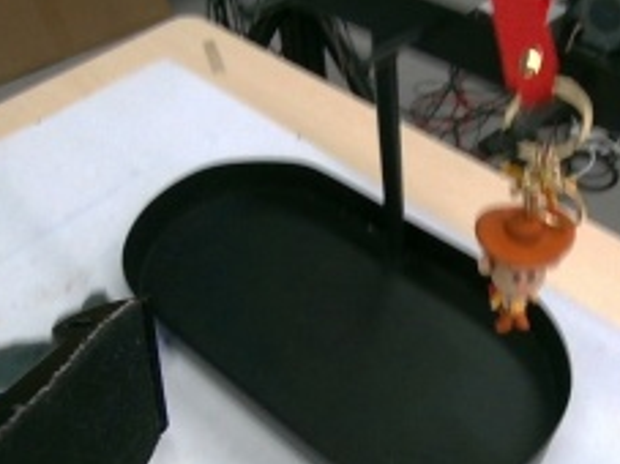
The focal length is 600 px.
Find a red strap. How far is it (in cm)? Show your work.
Position in the image: (517, 12)
Opposite edges: (498, 41), (549, 33)
Size in pixels = √((549 − 498)² + (41 − 33)²) = 52 px
Real size ≈ 1.7 cm
Distance = focal length × real size / size in pixels = 600 × 1.7 / 52 = 19.6 cm
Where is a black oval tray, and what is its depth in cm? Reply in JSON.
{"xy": [241, 263], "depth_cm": 40.0}
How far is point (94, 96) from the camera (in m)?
0.54
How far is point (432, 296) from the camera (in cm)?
37.6
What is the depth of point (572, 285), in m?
0.41
